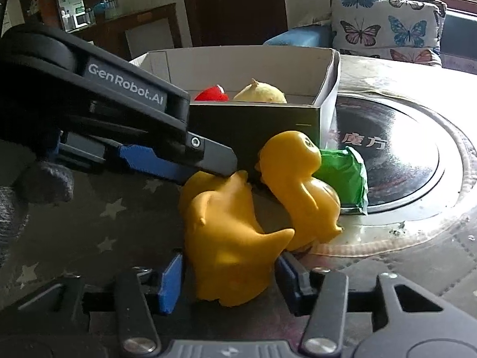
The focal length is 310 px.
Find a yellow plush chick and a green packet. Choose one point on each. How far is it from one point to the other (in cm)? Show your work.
Yellow plush chick: at (290, 158), depth ≈ 17.4 cm
Green packet: at (343, 168), depth ≈ 19.5 cm
Offset across the image ≈ 4.1 cm
Depth offset = 19.5 - 17.4 = 2.1 cm
Straight-line distance = sqrt(offset across the image^2 + depth offset^2) = sqrt(4.1^2 + 2.1^2) = 4.6 cm
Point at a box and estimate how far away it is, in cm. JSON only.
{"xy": [306, 74], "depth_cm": 36.3}
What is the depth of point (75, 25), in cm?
379.7
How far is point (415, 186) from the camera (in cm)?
22.4
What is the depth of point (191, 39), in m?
2.367
